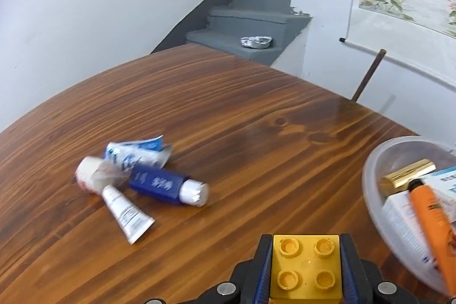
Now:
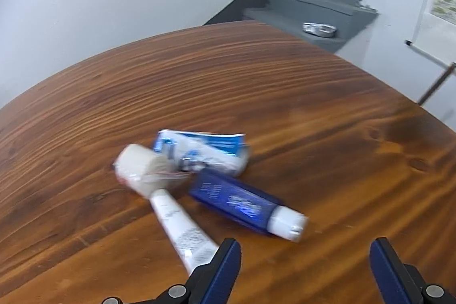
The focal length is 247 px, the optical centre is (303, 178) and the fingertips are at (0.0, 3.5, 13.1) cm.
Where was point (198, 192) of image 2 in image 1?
[133, 182]
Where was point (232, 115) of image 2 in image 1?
[165, 126]
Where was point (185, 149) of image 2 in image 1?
[124, 155]
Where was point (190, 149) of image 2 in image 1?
[127, 154]
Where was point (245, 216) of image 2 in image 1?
[163, 191]
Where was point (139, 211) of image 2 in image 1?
[96, 205]
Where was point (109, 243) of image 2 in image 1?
[76, 232]
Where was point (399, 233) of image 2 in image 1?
[296, 190]
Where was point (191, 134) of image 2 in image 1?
[128, 143]
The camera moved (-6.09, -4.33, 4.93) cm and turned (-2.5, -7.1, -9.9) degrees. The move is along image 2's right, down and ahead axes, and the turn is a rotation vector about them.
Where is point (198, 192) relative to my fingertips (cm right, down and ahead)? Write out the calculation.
In image 1: (133, 182)
Lens distortion: too large to triangulate
Depth ≈ 17.0 cm
Right of the camera ≈ -7.8 cm
Down from the camera ≈ 1.0 cm
Offset = (right, down, depth) − fingertips = (-7.8, 1.0, 17.0) − (0.0, 3.5, 13.1) = (-7.8, -2.5, 3.9) cm
Between the fingers? no
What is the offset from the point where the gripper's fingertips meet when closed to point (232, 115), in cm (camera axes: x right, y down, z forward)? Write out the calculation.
In image 1: (165, 126)
Lens distortion: too large to triangulate
Depth ≈ 27.4 cm
Right of the camera ≈ -8.3 cm
Down from the camera ≈ -7.3 cm
Offset = (right, down, depth) − fingertips = (-8.3, -7.3, 27.4) − (0.0, 3.5, 13.1) = (-8.3, -10.8, 14.3) cm
Between the fingers? no
